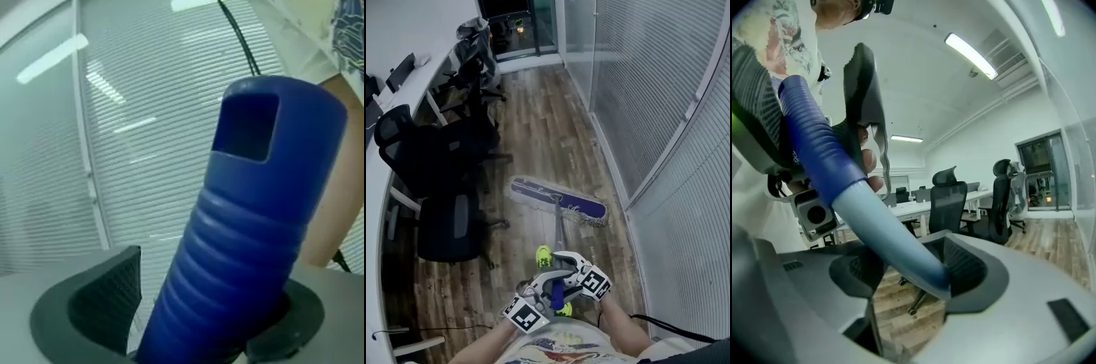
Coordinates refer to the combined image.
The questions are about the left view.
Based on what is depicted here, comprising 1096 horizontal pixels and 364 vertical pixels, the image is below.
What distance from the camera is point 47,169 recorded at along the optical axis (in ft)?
2.86

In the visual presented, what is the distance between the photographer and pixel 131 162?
0.81 meters

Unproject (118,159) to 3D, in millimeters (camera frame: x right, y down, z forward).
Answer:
(-295, -99, 823)

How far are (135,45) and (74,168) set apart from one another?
2.357 ft

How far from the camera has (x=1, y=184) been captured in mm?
935

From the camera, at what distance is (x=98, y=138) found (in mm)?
835

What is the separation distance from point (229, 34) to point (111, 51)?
0.64m

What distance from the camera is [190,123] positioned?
2.526 ft

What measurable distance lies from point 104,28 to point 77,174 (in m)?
0.87

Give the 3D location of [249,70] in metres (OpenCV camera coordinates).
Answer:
(0.311, -0.494, 0.718)

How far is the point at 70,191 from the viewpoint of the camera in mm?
850

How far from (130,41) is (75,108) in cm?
47.4

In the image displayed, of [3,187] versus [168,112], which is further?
[3,187]

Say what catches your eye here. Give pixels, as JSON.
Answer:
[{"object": "ribbed blue grip", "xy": [238, 245]}]

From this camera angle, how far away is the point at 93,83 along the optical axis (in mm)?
833

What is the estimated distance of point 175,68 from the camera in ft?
2.53

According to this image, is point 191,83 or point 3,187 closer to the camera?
point 191,83

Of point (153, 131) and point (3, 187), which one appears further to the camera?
point (3, 187)
